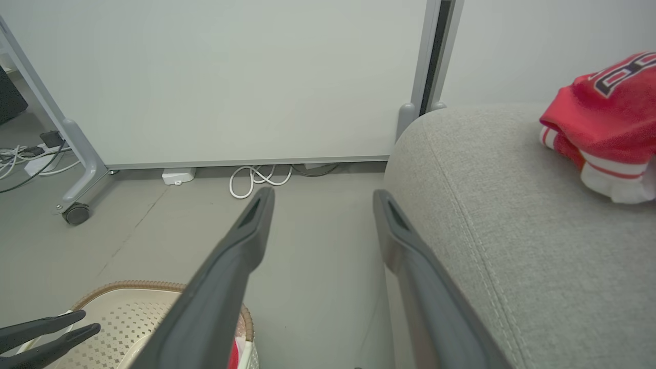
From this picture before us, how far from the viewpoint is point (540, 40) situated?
0.53m

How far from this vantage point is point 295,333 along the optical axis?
1.497ft

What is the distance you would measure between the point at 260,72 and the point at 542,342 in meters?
0.65

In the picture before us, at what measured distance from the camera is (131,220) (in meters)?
0.70

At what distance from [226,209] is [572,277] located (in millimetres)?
714

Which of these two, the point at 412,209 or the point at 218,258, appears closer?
the point at 218,258

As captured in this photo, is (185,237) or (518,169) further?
(185,237)

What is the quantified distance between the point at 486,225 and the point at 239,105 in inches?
24.36

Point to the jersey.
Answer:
[605,123]

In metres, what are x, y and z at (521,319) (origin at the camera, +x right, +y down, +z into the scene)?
(0.122, 0.085, 0.150)

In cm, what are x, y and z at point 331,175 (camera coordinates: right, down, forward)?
(1.7, -2.4, 81.1)

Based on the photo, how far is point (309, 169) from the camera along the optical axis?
0.83 m

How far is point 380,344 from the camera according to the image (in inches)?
17.13

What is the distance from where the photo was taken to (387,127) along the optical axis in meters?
0.69

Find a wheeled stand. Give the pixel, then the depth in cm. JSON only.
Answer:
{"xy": [77, 212], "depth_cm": 67.7}

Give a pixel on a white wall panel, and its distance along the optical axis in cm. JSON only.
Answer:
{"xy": [214, 77], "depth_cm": 60.1}

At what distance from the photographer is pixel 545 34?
520 mm

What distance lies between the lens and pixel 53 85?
613 millimetres

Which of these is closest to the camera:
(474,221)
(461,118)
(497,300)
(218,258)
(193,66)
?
(218,258)

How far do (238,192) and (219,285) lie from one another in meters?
0.74
